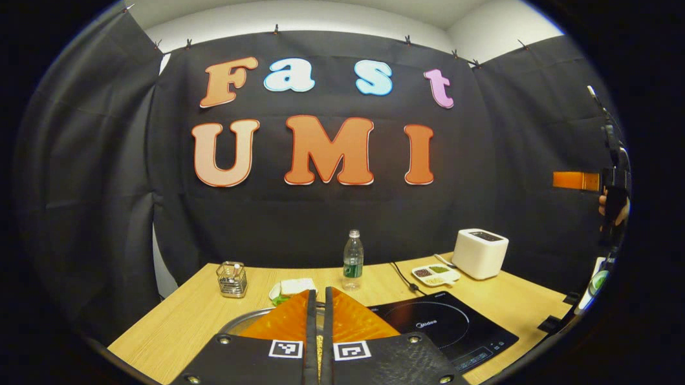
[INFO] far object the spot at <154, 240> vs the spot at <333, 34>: spot at <333, 34>
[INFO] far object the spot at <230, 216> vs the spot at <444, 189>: spot at <444, 189>
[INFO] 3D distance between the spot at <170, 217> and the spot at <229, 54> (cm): 103
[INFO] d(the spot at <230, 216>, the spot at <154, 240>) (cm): 48
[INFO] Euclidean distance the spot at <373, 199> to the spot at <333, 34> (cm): 103
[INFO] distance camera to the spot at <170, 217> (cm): 75
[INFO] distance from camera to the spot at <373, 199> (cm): 84
